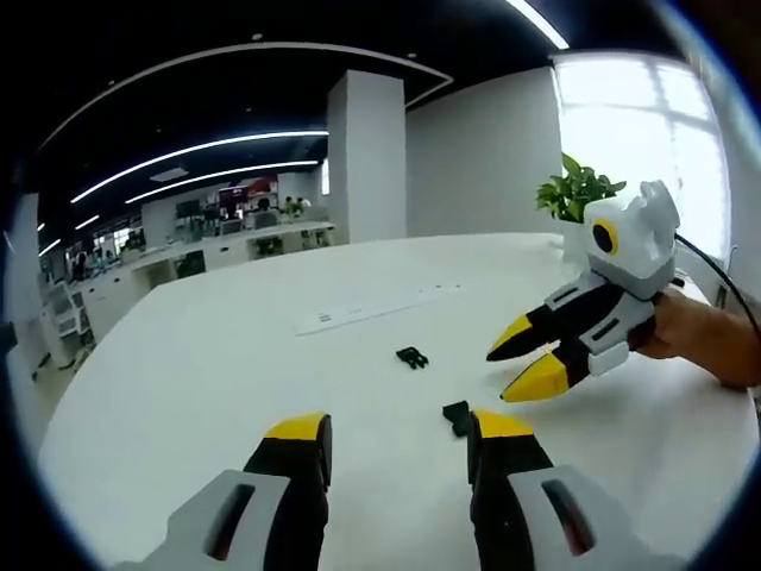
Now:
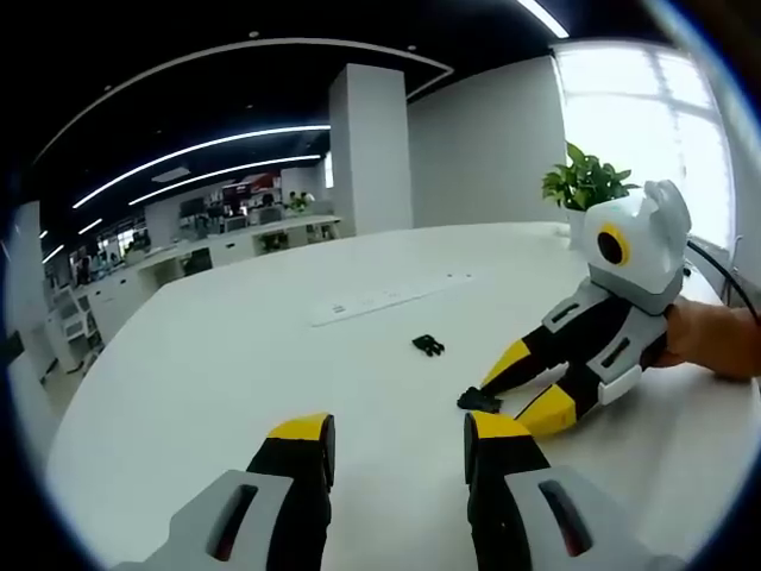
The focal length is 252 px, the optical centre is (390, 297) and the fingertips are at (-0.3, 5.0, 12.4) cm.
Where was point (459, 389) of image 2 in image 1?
[445, 400]
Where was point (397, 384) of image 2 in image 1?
[382, 396]
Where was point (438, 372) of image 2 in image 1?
[423, 385]
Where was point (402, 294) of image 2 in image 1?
[391, 304]
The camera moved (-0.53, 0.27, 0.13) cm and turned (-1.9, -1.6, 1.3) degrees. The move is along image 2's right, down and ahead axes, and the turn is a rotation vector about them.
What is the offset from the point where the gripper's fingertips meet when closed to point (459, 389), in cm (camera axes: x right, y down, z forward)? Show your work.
Match in image 1: (445, 400)
Lens distortion: small
Without the rotation = (445, 400) rotated by (1.9, 1.6, -1.3) degrees = (454, 390)
Parallax in x = 454 − 459 = -5 px, too small to triangulate
Depth by eye ≈ 17.5 cm
Right of the camera ≈ 5.1 cm
Down from the camera ≈ 6.9 cm
From the fingertips = (right, down, depth) − fingertips = (5.1, 6.9, 17.5) − (-0.3, 5.0, 12.4) = (5.4, 1.9, 5.1) cm
Between the fingers? no
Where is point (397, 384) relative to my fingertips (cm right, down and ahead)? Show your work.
Match in image 1: (382, 396)
Lens distortion: small
Without the rotation = (382, 396) rotated by (1.9, 1.6, -1.3) degrees = (391, 387)
Parallax in x = 391 − 397 = -6 px, too small to triangulate
Depth by eye ≈ 18.5 cm
Right of the camera ≈ 0.5 cm
Down from the camera ≈ 6.7 cm
From the fingertips = (right, down, depth) − fingertips = (0.5, 6.7, 18.5) − (-0.3, 5.0, 12.4) = (0.8, 1.7, 6.1) cm
Between the fingers? no
